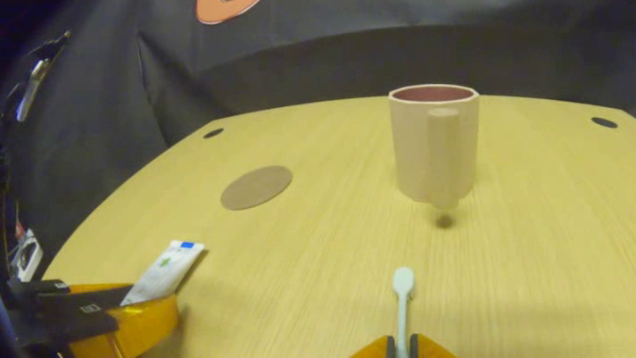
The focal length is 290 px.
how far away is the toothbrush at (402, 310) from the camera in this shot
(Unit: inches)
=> Approximately 5.9 in
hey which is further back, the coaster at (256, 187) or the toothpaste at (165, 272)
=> The coaster
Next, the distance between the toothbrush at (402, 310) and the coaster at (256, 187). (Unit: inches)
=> Approximately 10.2 in
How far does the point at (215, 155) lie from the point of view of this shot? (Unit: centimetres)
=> Approximately 53.7 cm
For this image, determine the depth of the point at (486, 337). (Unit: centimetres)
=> Approximately 12.3 cm
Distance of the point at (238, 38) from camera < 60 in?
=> Yes
